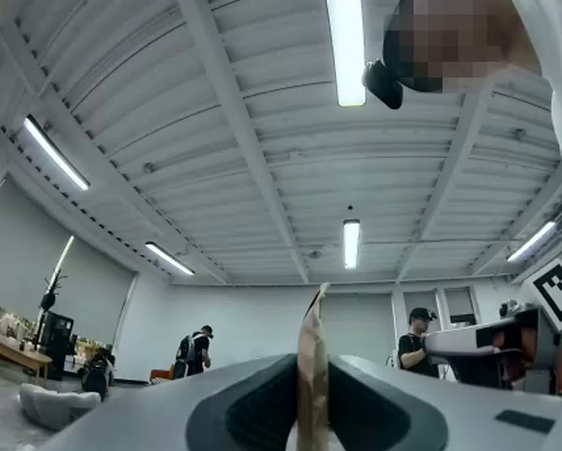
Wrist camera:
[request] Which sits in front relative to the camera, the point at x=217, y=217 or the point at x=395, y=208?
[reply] The point at x=395, y=208.
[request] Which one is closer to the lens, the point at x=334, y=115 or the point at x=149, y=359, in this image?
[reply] The point at x=334, y=115.
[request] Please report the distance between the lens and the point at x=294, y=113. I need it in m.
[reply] Roughly 1.63m.
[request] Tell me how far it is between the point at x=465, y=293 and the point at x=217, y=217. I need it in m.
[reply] Roughly 5.31m.
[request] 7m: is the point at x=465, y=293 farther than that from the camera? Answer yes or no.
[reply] No.
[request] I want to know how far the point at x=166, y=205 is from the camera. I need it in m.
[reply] Roughly 2.78m.
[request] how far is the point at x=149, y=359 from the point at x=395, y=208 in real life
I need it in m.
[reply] Roughly 6.05m.
